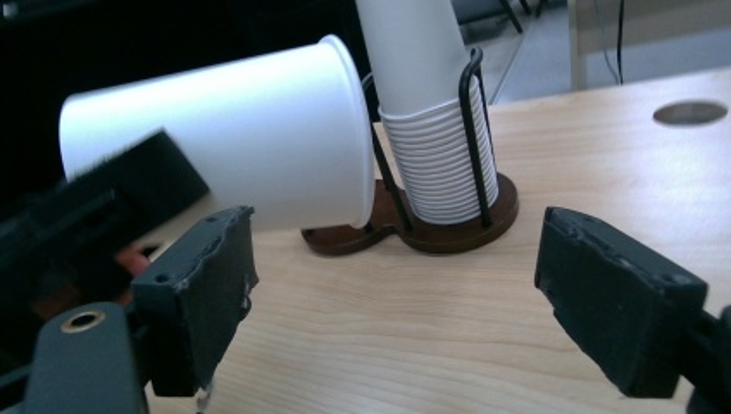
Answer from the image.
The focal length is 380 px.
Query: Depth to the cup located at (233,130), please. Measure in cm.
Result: 11.8 cm.
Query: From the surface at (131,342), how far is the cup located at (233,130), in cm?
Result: 7.6 cm.
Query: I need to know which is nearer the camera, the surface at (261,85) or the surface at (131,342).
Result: The surface at (131,342).
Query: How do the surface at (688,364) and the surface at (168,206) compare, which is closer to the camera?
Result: The surface at (688,364).
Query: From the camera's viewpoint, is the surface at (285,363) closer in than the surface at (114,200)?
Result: No.
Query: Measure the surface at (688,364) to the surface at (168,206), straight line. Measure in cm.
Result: 12.1 cm.
